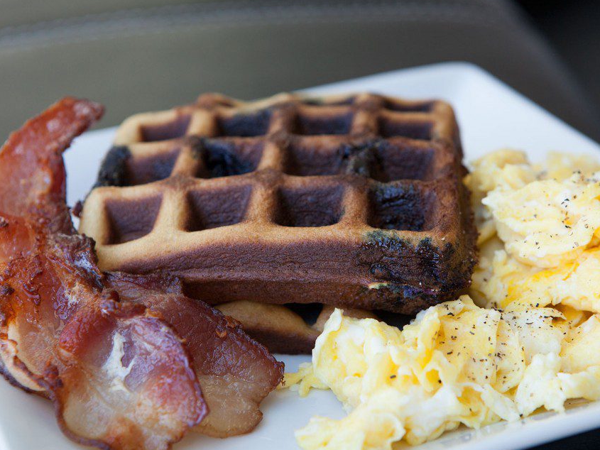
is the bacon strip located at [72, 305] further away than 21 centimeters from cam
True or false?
true
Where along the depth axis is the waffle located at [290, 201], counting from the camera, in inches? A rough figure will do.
About 12 inches from the camera.
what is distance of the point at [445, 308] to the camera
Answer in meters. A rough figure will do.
I'd estimate 0.29 meters.
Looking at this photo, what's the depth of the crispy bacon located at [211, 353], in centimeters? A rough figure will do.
It's roughly 28 centimeters from the lens.
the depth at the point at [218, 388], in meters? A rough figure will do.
Maybe 0.27 meters.
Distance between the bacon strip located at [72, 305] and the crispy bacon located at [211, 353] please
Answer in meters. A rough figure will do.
My estimate is 0.04 meters.
